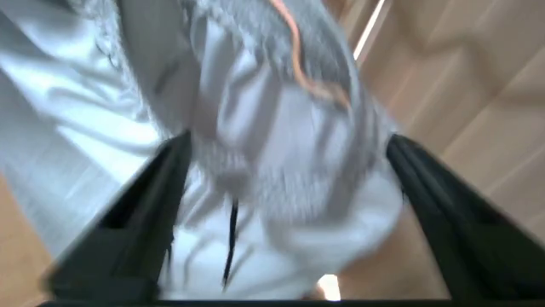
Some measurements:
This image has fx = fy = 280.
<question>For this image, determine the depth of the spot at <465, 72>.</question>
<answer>488 mm</answer>
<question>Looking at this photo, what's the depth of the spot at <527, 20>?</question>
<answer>405 mm</answer>
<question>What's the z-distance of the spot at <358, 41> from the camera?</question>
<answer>603 mm</answer>
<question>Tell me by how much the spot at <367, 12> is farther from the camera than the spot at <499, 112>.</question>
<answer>88 mm</answer>
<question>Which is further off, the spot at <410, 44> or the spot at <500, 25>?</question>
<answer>the spot at <410, 44></answer>
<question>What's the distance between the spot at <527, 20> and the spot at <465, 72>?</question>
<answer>103 mm</answer>
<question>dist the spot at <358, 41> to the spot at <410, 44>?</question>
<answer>114 mm</answer>
